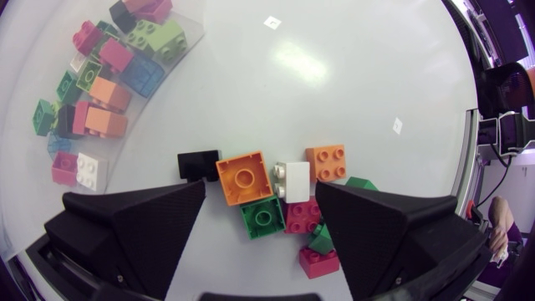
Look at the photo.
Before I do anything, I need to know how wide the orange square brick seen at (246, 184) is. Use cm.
3cm.

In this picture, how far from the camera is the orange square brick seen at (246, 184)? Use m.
0.13m.

